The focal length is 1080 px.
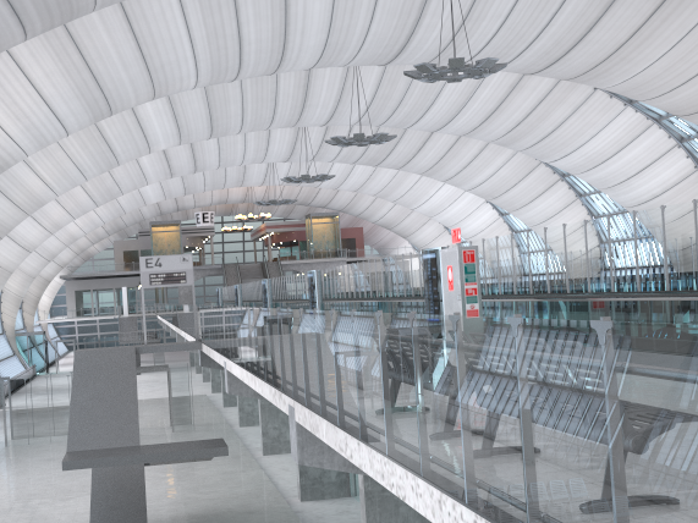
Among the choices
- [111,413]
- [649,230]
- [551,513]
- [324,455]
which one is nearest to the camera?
[551,513]

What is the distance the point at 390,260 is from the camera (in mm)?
34381

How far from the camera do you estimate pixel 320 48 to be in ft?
157

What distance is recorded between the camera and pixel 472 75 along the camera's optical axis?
4215 cm

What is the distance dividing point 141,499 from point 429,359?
23.3 metres

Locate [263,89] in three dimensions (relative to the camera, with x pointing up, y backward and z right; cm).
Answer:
(989, -6253, -494)

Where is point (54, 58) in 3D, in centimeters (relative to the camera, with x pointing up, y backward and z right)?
(790, -4204, -1144)

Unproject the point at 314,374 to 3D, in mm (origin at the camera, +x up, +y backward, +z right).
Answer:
(-1144, -10951, -347)

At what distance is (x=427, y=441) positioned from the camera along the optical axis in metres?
6.73

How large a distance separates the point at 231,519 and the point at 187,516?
1627 millimetres

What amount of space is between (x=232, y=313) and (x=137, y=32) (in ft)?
84.1

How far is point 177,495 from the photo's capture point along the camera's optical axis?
34.5 metres

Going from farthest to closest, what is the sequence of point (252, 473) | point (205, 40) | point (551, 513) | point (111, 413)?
point (205, 40) > point (252, 473) > point (111, 413) > point (551, 513)

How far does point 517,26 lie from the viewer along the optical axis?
47807 millimetres

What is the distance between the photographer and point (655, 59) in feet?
164

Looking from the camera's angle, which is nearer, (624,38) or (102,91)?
(102,91)

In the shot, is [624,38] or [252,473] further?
[624,38]

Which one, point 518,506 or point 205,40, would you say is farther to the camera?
point 205,40

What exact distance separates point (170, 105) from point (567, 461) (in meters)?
58.9

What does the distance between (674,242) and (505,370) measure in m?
11.9

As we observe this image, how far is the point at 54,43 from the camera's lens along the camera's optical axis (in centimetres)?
4141

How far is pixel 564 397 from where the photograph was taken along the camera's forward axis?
4.50m

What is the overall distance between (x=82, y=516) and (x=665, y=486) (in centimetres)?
3054
